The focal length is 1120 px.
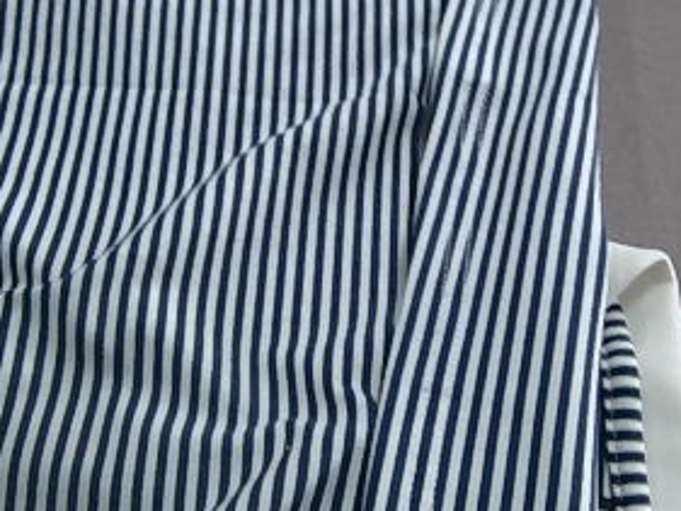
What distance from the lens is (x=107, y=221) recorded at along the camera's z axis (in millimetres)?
367

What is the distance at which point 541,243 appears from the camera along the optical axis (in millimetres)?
355

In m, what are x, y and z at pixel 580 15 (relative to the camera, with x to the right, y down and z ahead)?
(0.089, -0.089, 0.416)

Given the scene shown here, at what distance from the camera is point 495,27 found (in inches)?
16.22

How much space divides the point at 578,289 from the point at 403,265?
0.055 meters

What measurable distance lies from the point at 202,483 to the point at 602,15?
24.7 centimetres

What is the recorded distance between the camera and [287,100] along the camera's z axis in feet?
1.306

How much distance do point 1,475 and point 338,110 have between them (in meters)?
0.165

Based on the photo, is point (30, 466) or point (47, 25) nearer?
point (30, 466)

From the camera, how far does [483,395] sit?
1.069 feet

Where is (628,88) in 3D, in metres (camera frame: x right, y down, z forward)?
(0.107, -0.062, 0.419)

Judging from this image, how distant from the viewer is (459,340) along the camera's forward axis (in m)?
0.336

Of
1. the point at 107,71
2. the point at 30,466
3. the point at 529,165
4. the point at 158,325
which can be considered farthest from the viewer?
the point at 107,71

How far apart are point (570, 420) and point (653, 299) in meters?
0.057

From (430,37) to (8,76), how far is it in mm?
153

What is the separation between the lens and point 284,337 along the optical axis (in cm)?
34.5

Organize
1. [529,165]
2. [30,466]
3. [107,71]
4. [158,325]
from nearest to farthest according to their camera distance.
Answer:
[30,466] → [158,325] → [529,165] → [107,71]

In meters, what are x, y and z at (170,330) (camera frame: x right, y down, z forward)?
(-0.052, 0.023, 0.342)

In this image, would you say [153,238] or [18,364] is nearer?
[18,364]

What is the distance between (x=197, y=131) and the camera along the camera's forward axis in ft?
1.281

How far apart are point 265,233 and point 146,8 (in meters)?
0.108

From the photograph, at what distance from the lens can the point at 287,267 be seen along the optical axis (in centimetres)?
35.9
